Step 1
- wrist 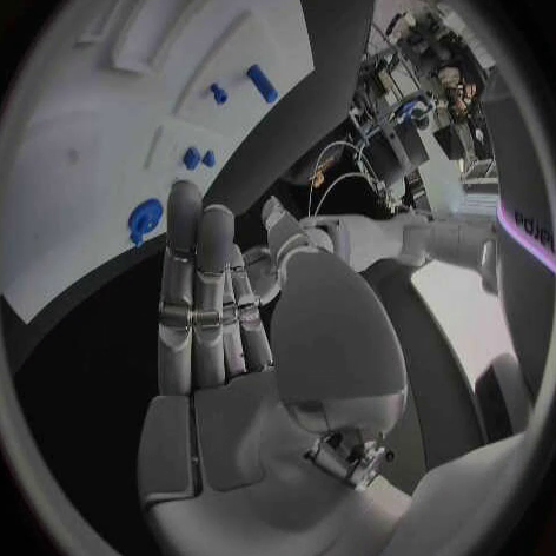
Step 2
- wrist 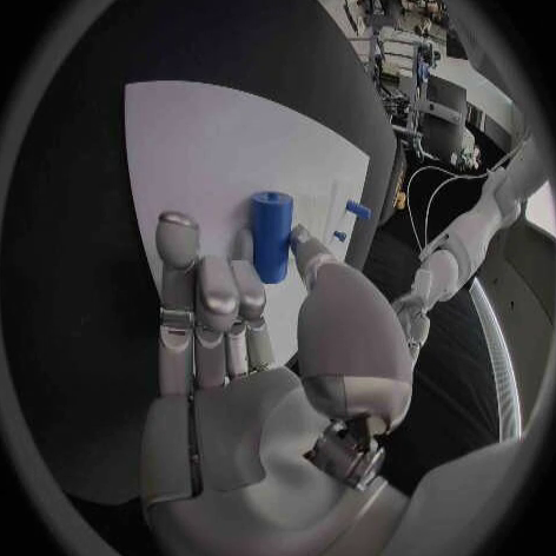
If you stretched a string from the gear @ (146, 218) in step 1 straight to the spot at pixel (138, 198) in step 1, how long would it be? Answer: 3.5 centimetres
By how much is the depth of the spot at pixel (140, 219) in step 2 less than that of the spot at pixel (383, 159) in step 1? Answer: 84.8 centimetres
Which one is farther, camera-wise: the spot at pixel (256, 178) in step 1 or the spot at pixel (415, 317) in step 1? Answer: The spot at pixel (415, 317) in step 1
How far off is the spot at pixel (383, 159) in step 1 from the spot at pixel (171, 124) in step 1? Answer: 135.1 centimetres
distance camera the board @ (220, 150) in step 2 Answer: 9.2 centimetres
